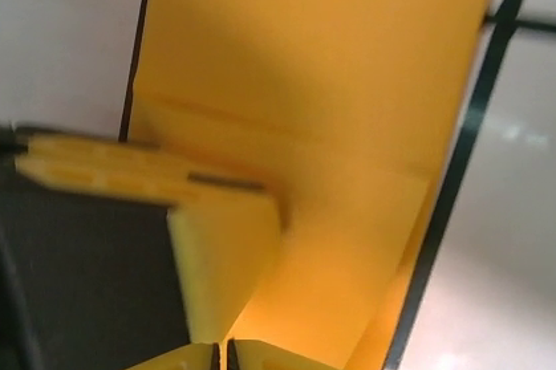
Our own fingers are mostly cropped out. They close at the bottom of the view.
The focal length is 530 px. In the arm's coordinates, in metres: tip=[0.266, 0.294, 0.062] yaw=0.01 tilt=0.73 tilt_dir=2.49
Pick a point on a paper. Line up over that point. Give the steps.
Paper: at (345, 24)
Spot straight below the gripper: (336, 300)
Offset right in the picture ~ 0.004 m
Offset up in the picture ~ 0.069 m
Picture right, in the arm's axes = (cos(yaw), sin(yaw)) = (cos(0.01), sin(0.01)) = (1.000, 0.010)
Picture up, in the arm's axes = (-sin(yaw), cos(yaw)) = (-0.010, 1.000)
Move = offset right * picture right + offset up * picture up = 0.004 * (1.000, 0.010) + 0.069 * (-0.010, 1.000) = (0.003, 0.069) m
Goal = tip + move = (0.266, 0.294) + (0.003, 0.069) = (0.269, 0.363) m
Length of the move = sqrt(0.003**2 + 0.069**2) = 0.069 m
Lined up before the move (within 0.02 m)? 0.069 >= 0.02, so no
